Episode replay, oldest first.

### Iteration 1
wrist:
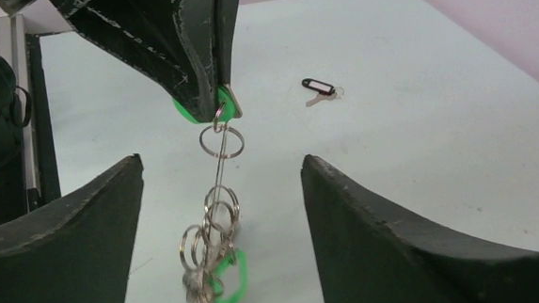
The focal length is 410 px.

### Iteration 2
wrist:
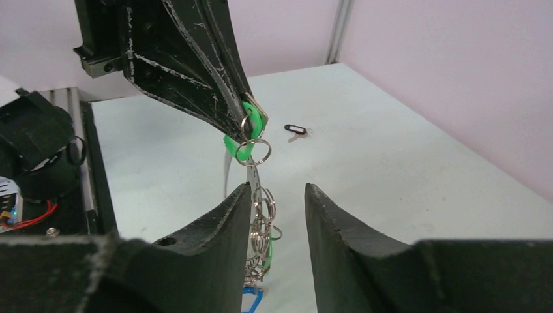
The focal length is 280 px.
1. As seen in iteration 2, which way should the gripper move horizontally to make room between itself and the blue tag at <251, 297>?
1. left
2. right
2
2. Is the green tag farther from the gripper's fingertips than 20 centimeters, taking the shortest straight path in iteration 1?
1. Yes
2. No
1
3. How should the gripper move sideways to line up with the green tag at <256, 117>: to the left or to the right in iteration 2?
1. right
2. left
2
